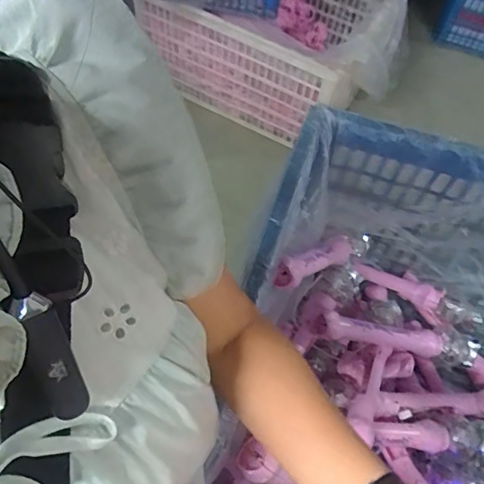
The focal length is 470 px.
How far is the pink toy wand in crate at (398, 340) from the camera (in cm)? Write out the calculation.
Edge pixels: (320, 320), (477, 353)
Actual size ~ 30.1 cm
Size in pixels = sqrt((477 - 320)**2 + (353 - 320)**2) = 160 px
Distance from the camera = focal length * actual size / size in pixels = 470 * 30.1 / 160 = 88.4 cm
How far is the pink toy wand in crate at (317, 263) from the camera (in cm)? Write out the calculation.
Edge pixels: (273, 281), (351, 243)
Actual size ~ 14.8 cm
Size in pixels = sqrt((351 - 273)**2 + (281 - 243)**2) = 87 px
Distance from the camera = focal length * actual size / size in pixels = 470 * 14.8 / 87 = 80.0 cm
